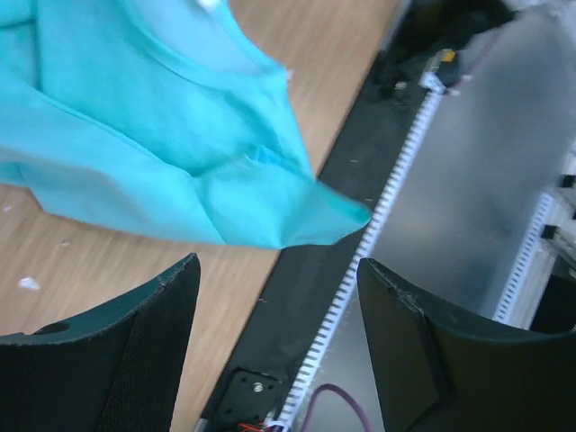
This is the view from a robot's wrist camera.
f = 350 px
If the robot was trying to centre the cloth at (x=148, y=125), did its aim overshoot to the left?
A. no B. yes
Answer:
A. no
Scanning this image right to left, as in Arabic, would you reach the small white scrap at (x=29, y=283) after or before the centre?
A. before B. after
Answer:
B. after
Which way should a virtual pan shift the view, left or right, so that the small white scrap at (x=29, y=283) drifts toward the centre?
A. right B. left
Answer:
B. left
